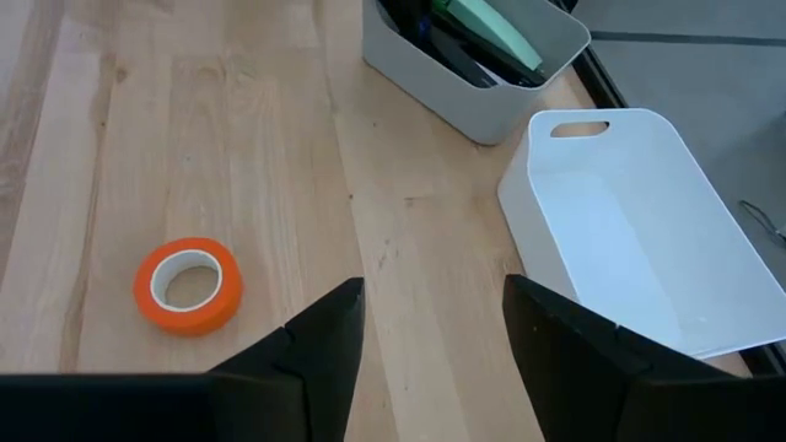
Identify the orange tape and give its position relative to the camera as x, y, z in centimeters, using the axes x right, y up, z forward. [-13.8, -2.1, 26.1]
